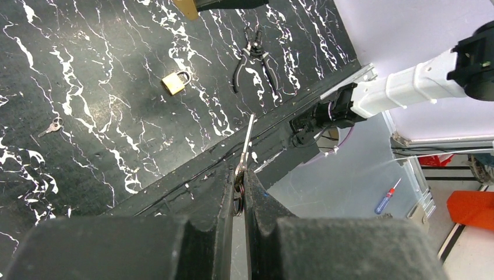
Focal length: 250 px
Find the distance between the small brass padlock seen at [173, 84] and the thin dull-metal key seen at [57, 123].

Around 208 mm

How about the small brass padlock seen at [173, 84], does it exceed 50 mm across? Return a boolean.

False

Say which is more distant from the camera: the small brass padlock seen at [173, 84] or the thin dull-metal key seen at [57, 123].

The small brass padlock

